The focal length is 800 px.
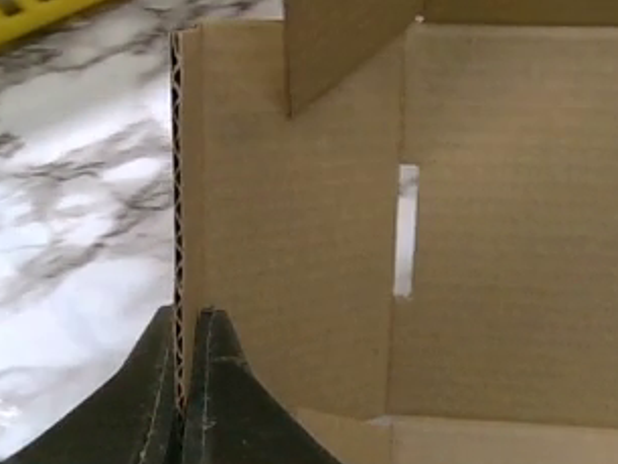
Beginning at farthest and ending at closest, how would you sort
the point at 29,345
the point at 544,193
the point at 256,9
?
the point at 256,9 > the point at 29,345 > the point at 544,193

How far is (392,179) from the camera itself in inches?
6.87

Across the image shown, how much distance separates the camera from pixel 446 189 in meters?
0.177

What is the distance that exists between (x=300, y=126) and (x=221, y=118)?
1.8 cm

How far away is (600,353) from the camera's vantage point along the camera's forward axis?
0.186m

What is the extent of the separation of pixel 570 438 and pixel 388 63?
0.097 m

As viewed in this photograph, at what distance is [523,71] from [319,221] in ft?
0.174

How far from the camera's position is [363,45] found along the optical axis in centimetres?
15.8

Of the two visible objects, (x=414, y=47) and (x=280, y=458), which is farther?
(x=414, y=47)

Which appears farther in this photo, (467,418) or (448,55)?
(467,418)

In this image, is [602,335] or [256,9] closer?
[602,335]

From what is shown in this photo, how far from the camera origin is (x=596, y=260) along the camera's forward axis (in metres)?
0.180

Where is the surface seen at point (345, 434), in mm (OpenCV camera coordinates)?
(8, 46, 181)

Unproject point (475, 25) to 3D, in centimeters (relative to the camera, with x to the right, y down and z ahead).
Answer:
(3.4, -4.3, 16.8)

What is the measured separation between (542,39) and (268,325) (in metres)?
0.082

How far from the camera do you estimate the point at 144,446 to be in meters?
0.082

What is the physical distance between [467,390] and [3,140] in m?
0.190

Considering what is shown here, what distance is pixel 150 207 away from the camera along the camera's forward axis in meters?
0.261

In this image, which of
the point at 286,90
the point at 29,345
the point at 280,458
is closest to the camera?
the point at 280,458

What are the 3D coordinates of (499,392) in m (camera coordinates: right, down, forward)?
(0.044, 0.037, 0.189)

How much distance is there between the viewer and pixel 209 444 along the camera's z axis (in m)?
0.083

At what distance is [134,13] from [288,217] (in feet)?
0.575

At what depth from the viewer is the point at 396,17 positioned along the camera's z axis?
160 millimetres
